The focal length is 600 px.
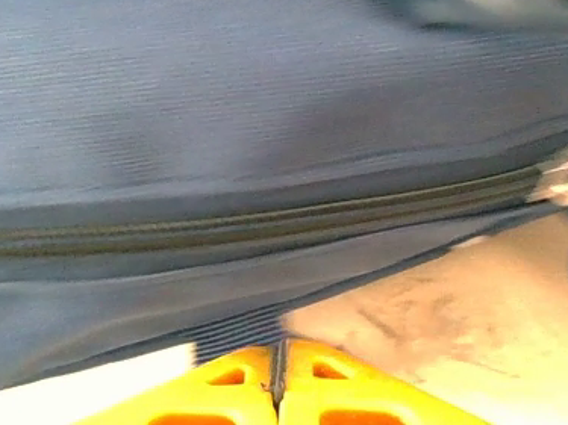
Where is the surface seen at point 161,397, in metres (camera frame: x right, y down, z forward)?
(-0.015, 0.023, 0.075)

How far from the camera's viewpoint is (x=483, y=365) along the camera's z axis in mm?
226

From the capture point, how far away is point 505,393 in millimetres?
217

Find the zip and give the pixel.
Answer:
[176,233]

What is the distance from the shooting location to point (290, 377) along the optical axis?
8.0 centimetres

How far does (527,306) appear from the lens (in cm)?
22.7

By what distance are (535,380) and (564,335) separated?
0.75 inches

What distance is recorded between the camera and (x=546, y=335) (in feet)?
0.71

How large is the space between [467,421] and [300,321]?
217mm

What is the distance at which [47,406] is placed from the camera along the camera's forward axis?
0.36 meters

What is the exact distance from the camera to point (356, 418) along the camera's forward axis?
0.07m

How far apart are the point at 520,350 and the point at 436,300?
3.9 cm

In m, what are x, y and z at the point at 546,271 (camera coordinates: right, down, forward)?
(0.099, 0.022, 0.229)

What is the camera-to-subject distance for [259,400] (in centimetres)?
7.4

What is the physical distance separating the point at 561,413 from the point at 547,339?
25 mm
